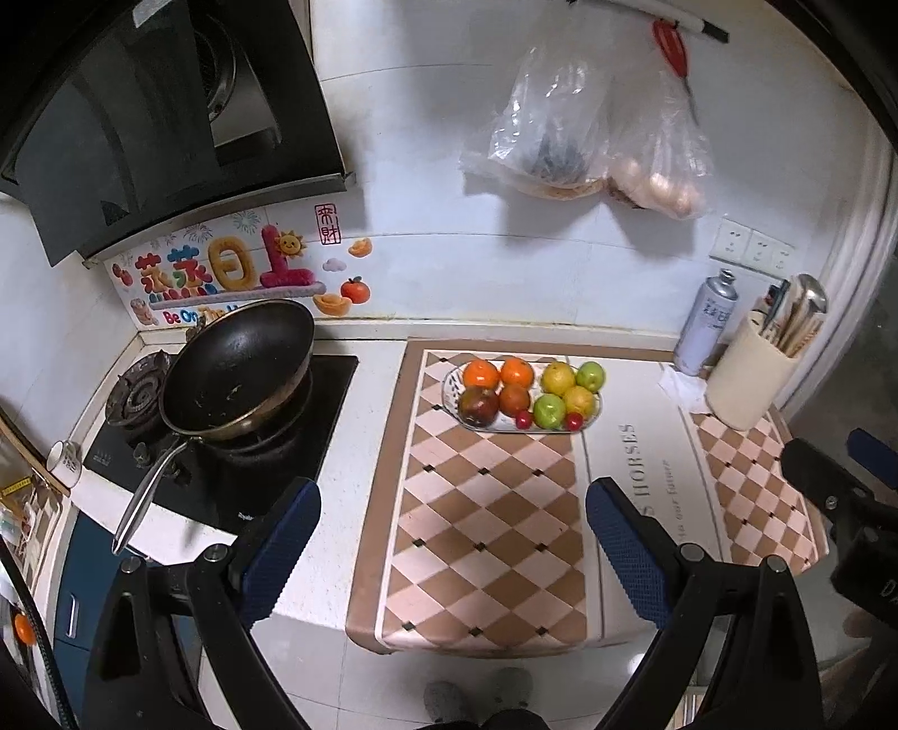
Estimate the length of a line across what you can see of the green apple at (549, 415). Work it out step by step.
True size ≈ 5.5 cm
Opposite edges: (549, 393), (549, 429)
Size in the image = 429 - 393 = 36 px
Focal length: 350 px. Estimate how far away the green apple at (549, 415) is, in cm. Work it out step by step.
Distance from the camera = focal length · true size / size in the image = 350 · 5.5 / 36 = 53.5 cm
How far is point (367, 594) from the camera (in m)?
0.380
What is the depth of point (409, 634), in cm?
34.4
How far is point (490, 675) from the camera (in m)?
0.807
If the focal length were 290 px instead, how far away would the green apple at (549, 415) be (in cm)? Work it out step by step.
Distance from the camera = focal length · true size / size in the image = 290 · 5.5 / 36 = 44.3 cm
